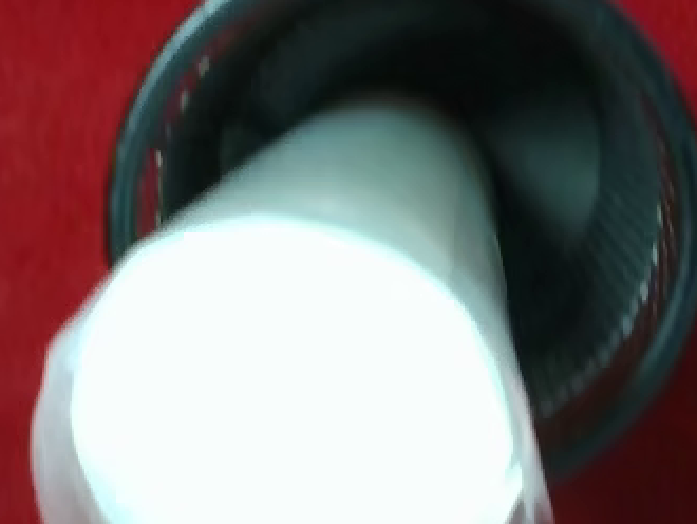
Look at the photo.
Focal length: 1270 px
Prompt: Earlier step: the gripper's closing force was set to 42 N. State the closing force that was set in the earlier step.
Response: The closing force was set to 42 N.

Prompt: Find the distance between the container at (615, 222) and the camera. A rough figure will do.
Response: Approx. 23 cm

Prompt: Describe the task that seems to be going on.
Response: A white cylindrical object seems to be being put into or taken out of a dark mesh holder.

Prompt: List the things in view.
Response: In view are a white cylindrical object with a very bright end, a dark round mesh holder and a red surface.

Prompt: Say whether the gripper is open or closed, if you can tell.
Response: I can't tell whether the gripper is open or closed, because no fingers or jaws can be clearly made out.

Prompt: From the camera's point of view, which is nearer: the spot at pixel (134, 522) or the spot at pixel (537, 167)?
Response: The spot at pixel (134, 522)

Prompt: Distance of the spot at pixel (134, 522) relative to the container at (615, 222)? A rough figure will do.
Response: Approx. 13 cm

